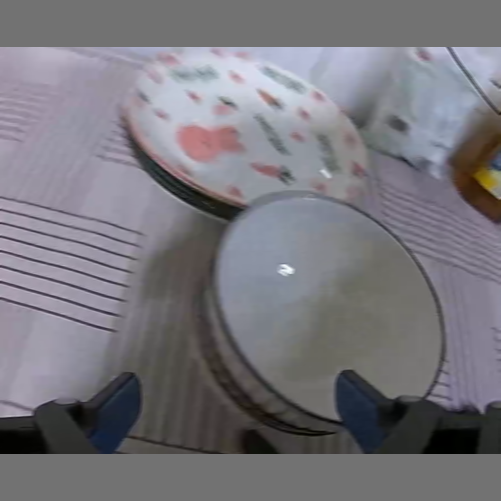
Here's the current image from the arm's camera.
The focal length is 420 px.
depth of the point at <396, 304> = 17.8 centimeters.
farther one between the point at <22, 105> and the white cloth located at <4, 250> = The point at <22, 105>.
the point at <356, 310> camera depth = 17.8 centimeters.
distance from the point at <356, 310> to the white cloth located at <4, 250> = 21.8 centimeters.
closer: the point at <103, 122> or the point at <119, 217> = The point at <119, 217>.
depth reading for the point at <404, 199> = 41.0 centimeters.
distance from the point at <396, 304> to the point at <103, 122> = 28.1 centimeters.
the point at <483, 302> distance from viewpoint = 36.6 centimeters.
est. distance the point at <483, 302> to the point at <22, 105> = 47.0 centimeters.
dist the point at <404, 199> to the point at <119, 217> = 28.0 centimeters.
